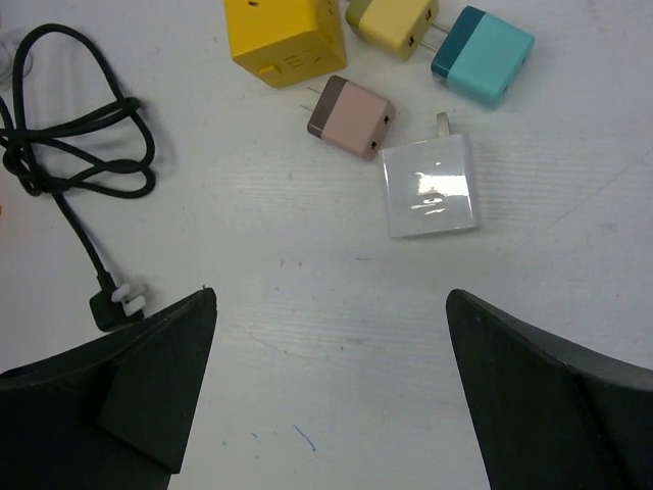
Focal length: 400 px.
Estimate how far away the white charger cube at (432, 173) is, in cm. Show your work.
Physical size ~ 5.1 cm
Opposite edges: (384, 179), (471, 170)
Apparent size = sqrt((471 - 384)**2 + (179 - 170)**2) = 87 px
Distance = focal length * physical size / apparent size = 400 * 5.1 / 87 = 23.4 cm
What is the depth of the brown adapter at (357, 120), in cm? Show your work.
Physical size ~ 4.8 cm
Opposite edges: (318, 102), (385, 133)
Apparent size = sqrt((385 - 318)**2 + (133 - 102)**2) = 74 px
Distance = focal length * physical size / apparent size = 400 * 4.8 / 74 = 25.9 cm
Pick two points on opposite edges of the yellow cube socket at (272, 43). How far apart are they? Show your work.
Physical size ~ 7.4 cm
Opposite edges: (230, 43), (343, 43)
Apparent size = 343 - 230 = 113 px
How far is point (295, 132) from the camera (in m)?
0.30
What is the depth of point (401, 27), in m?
0.24
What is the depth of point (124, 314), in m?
0.33
